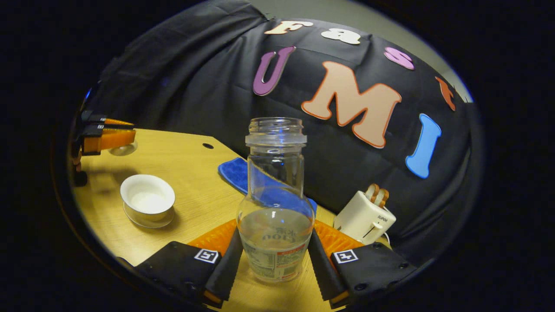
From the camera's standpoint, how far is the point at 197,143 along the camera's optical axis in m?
0.603

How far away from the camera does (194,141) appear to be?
609 mm

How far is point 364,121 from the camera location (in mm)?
436

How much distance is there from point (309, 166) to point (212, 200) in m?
0.391

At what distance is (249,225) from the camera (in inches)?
3.40

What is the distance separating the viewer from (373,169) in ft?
1.417

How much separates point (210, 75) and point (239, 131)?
1.486 ft

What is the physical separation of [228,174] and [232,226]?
318mm

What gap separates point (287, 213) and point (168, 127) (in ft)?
3.007

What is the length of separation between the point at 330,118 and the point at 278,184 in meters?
0.500

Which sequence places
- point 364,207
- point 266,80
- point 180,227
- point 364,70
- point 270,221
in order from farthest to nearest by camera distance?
point 266,80 > point 364,70 > point 364,207 > point 180,227 > point 270,221

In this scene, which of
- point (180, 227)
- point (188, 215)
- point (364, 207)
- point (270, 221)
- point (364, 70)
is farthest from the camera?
point (364, 70)

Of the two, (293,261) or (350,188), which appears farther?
(350,188)

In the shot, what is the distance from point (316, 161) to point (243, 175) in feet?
0.928

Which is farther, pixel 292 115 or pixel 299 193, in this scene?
pixel 292 115

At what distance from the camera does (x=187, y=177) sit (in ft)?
1.053

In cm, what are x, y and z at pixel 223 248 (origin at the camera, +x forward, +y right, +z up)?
(7.9, -4.0, -7.6)

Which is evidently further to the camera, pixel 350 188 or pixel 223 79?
pixel 223 79

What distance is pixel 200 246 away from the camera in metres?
0.074

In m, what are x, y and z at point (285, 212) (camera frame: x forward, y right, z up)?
(0.087, 0.006, -0.040)

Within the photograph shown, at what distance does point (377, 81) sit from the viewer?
0.382 meters

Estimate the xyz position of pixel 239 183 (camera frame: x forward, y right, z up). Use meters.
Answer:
(0.404, -0.115, -0.081)

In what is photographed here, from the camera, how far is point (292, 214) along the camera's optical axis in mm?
87
